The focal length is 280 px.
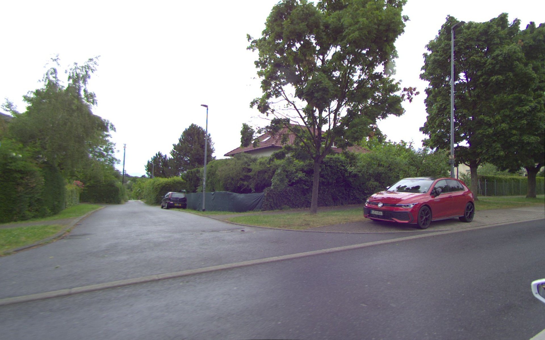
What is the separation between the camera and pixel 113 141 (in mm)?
40337

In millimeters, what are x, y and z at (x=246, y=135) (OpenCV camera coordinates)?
(-1083, -1355, 10852)

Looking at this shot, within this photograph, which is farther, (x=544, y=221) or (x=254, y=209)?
(x=254, y=209)

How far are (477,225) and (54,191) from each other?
21192 mm

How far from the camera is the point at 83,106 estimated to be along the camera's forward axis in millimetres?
14371

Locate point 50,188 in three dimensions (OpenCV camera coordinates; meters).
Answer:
(-12.57, 0.91, 15.64)

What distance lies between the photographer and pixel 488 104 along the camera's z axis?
1919 centimetres

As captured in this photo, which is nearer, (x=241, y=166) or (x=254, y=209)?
(x=254, y=209)

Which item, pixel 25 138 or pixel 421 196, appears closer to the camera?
pixel 421 196

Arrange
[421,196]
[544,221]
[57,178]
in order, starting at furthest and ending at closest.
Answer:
[57,178] > [544,221] > [421,196]

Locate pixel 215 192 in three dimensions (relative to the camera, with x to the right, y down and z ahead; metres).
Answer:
(-3.89, 1.29, 18.34)

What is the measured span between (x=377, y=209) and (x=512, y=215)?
6341 millimetres

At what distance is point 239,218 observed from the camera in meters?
10.2

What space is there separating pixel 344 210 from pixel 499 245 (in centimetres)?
625

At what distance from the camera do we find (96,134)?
16480 mm

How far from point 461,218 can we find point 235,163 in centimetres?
1107

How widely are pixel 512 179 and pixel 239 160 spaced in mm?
30993

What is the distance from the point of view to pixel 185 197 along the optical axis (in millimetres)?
23156

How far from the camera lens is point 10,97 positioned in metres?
15.2

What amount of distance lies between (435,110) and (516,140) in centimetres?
425

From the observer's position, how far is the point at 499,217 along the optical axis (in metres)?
9.87

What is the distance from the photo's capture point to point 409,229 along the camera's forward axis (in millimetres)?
7516

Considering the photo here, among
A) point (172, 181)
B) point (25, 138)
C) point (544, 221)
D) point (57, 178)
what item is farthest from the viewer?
point (172, 181)
